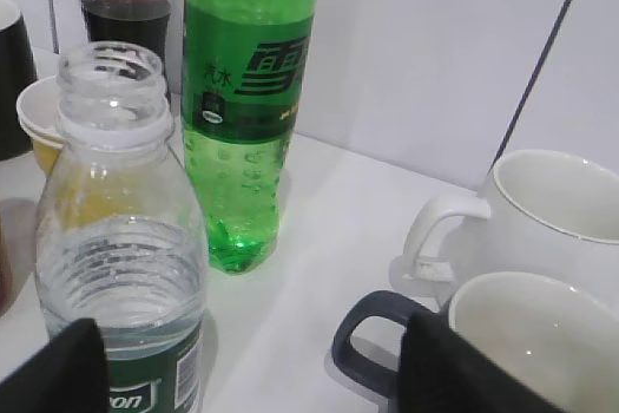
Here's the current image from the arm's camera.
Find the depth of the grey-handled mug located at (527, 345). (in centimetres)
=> Roughly 24.4 cm
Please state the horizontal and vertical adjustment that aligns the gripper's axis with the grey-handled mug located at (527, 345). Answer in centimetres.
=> 11.5 cm right, then 6.7 cm down
